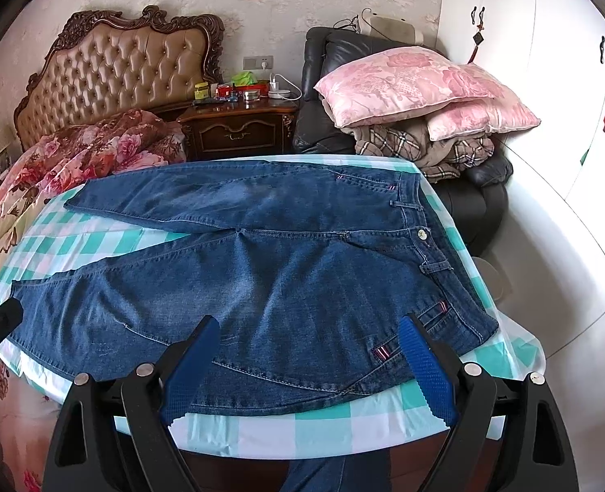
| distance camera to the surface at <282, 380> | 227 millimetres. |
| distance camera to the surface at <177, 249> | 356 millimetres. |
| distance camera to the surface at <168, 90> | 1106 millimetres. |
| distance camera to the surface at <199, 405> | 201 millimetres. |
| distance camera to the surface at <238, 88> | 1079 millimetres. |
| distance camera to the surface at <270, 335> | 258 millimetres. |
